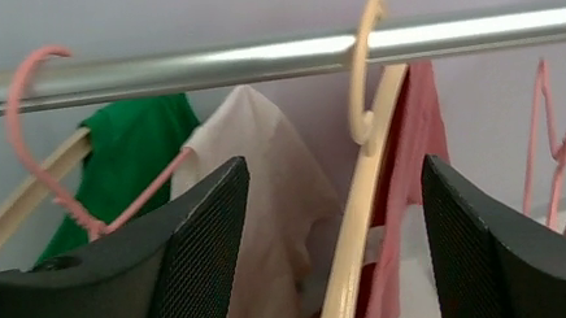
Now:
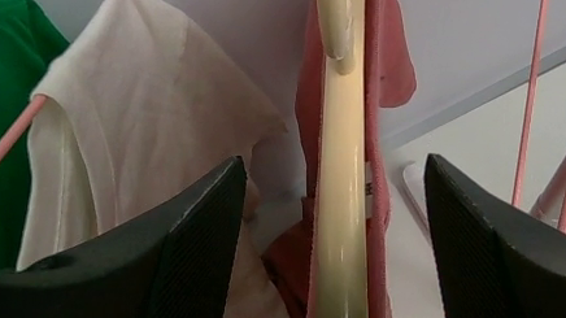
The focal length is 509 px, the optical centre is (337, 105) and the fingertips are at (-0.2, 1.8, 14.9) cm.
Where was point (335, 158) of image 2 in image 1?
[356, 202]
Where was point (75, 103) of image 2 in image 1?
[204, 157]
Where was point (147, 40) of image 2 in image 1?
[251, 123]
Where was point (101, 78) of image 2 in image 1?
[220, 144]
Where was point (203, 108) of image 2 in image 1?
[280, 180]
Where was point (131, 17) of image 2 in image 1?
[245, 106]
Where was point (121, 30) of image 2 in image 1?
[237, 114]
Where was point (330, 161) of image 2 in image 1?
[353, 203]
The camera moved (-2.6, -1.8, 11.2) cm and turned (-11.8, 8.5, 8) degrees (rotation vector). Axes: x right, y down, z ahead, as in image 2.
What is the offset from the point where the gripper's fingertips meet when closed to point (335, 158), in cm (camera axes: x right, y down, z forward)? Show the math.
Match in image 1: (356, 202)
Lens distortion: small
Corrected for the turn = (356, 202) rotated by (11.8, -8.5, -8) degrees = (286, 98)
Disparity in y = 98 - 158 = -60 px
Pixels from centre = 98 - 105 = -7 px
Depth = (focal length * move down - pixels from centre * move ahead) / disparity = (509 * (-1.8) - (-7) * 11.2) / (-60) = (-916.2 - (-78.4)) / (-60) = -837.8 / (-60) = 14.0 cm
Right of the camera = (x - centre x) * depth / focal length = (335 - 337) * 14.0 / 509 = -0.1 cm
Down from the camera = (y - centre y) * depth / focal length = (158 - 105) * 14.0 / 509 = 1.5 cm
From the fingertips = (right, down, depth) - fingertips = (-0.1, 1.5, 14.0) - (-0.2, 1.8, 14.9) = (0.1, -0.3, -0.9) cm
Would the fingertips close on that exact spot? yes
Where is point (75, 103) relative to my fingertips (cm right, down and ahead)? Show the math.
Match in image 1: (204, 157)
Lens distortion: small
Corrected for the turn = (204, 157) rotated by (11.8, -8.5, -8) degrees = (122, 76)
Disparity in x = 122 - 75 = 47 px
Pixels from centre = 122 - 337 = -215 px
Depth = (focal length * move right - pixels from centre * move ahead) / disparity = (509 * (-2.6) - (-215) * 11.2) / 47 = (-1323.4 - (-2408)) / 47 = 1084.6 / 47 = 23.1 cm
Right of the camera: about -12.0 cm
Down from the camera: about -0.1 cm
From the fingertips = (right, down, depth) - fingertips = (-12.0, -0.1, 23.1) - (-0.2, 1.8, 14.9) = (-11.8, -1.9, 8.2) cm
Would the fingertips close on that exact spot? no
